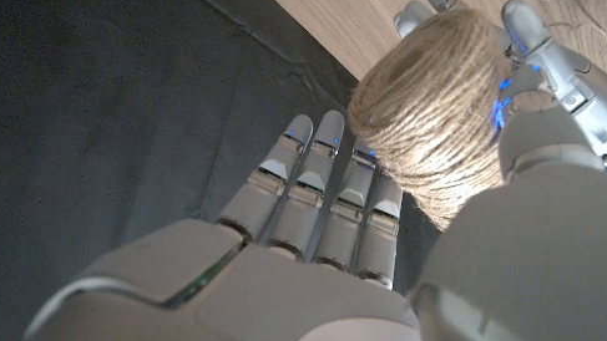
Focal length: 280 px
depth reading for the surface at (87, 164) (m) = 0.412
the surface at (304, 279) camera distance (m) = 0.070
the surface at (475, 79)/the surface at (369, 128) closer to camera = surface at (475, 79)
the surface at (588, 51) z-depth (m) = 0.323
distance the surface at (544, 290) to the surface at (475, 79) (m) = 0.077
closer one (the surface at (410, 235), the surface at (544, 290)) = surface at (544, 290)
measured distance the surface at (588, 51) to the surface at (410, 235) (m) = 0.496
